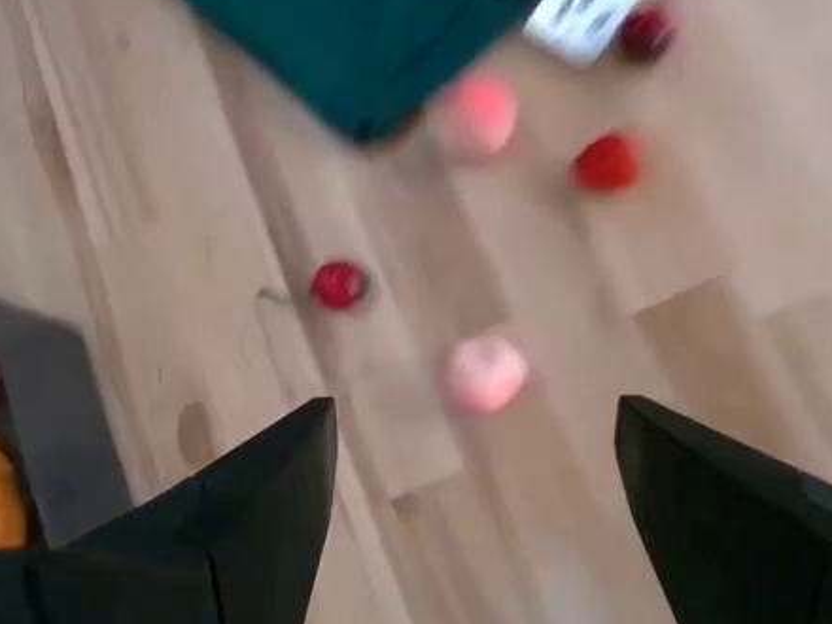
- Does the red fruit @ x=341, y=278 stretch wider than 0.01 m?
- yes
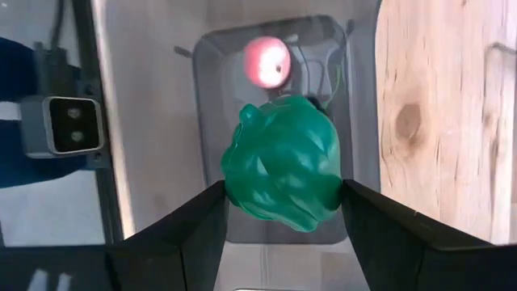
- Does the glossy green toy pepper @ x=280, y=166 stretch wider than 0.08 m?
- no
